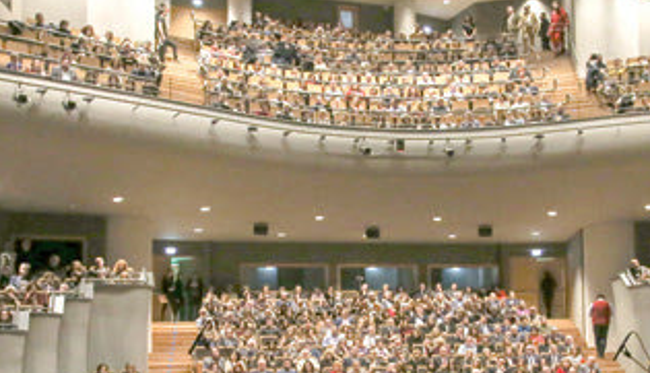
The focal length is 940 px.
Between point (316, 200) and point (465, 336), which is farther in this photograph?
point (316, 200)

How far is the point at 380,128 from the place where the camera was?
1753 centimetres

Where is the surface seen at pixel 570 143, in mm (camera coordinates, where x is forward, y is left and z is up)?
(16636, -4439, 786)

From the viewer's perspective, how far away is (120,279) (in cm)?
1670

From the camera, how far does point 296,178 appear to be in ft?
59.8

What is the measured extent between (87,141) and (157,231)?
730 cm

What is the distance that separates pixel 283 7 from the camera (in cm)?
2594

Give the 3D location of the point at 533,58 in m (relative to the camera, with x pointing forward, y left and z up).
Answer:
(22.16, -4.98, 3.04)

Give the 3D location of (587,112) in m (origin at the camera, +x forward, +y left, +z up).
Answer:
(17.47, -4.97, 1.41)

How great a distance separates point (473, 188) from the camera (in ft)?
60.9

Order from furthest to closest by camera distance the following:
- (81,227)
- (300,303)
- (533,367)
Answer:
(81,227) → (300,303) → (533,367)

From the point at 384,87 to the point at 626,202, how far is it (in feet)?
18.5

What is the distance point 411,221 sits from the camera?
21.5 meters

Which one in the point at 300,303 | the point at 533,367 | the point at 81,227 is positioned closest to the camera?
the point at 533,367

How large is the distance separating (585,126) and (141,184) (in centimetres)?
832

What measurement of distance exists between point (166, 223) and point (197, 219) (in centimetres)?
92

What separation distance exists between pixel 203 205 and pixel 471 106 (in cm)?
598

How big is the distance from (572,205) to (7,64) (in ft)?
37.1

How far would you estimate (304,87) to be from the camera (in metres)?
19.7

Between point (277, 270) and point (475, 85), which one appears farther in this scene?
point (277, 270)

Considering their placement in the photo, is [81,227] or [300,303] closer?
[300,303]

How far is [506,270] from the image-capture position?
956 inches

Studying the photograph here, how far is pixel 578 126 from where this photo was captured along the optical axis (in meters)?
16.6
